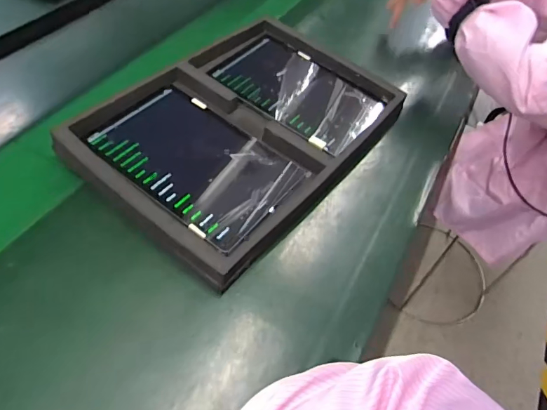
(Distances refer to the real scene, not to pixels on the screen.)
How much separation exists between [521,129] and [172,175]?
677 mm

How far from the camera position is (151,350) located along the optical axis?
41.9cm

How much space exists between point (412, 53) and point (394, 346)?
2.560 feet

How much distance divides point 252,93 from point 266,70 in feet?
0.196

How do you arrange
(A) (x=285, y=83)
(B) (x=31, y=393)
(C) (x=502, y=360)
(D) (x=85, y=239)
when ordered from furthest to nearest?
(C) (x=502, y=360) → (A) (x=285, y=83) → (D) (x=85, y=239) → (B) (x=31, y=393)

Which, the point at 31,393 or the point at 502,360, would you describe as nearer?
the point at 31,393

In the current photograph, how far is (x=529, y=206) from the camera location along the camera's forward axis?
805 mm

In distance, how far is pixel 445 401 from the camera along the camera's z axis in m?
0.316

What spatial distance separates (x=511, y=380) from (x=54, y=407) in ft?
3.859

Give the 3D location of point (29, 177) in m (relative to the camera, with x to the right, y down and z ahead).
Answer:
(-0.314, -0.035, 0.531)

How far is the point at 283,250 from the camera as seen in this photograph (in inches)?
20.00

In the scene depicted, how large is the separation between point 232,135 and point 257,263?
0.187 meters

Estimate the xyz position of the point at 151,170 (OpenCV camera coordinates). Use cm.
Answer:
(-15.3, -4.3, 51.9)

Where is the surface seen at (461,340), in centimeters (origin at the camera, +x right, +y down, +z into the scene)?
(54.1, 39.2, 118.9)

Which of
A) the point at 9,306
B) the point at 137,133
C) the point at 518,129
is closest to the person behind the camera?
the point at 9,306

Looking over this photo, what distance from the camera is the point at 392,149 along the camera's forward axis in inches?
24.10

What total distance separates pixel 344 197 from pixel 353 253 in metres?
0.082

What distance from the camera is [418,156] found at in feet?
2.007

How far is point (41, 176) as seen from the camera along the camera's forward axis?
535 mm

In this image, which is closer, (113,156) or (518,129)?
(113,156)

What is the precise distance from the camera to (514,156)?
2.699ft

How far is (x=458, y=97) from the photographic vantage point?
2.393ft

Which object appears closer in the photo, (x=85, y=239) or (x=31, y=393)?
(x=31, y=393)
